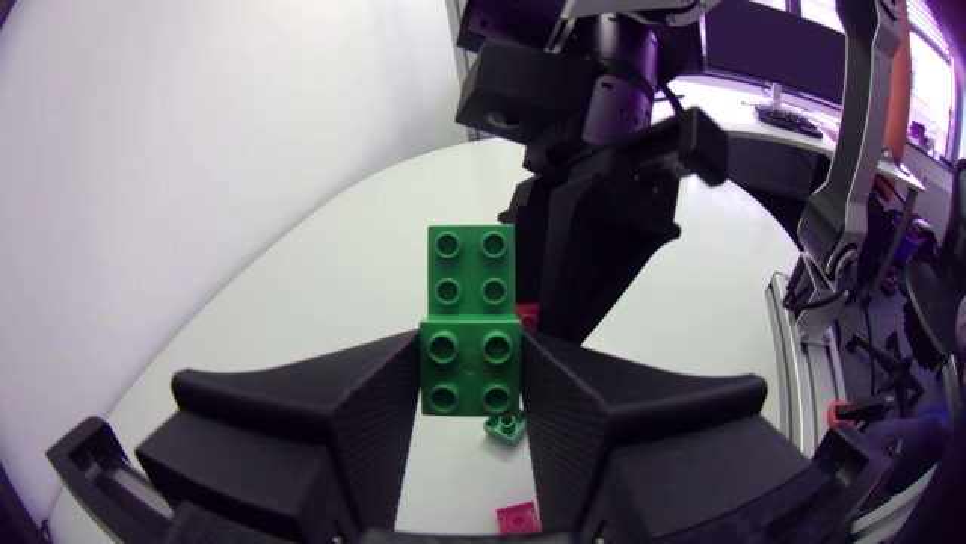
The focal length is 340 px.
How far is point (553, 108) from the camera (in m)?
0.138
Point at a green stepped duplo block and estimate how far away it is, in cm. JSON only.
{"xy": [504, 425], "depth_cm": 27.0}
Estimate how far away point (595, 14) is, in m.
0.156
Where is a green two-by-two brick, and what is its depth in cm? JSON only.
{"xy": [471, 324], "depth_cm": 10.7}
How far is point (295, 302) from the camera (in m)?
0.482
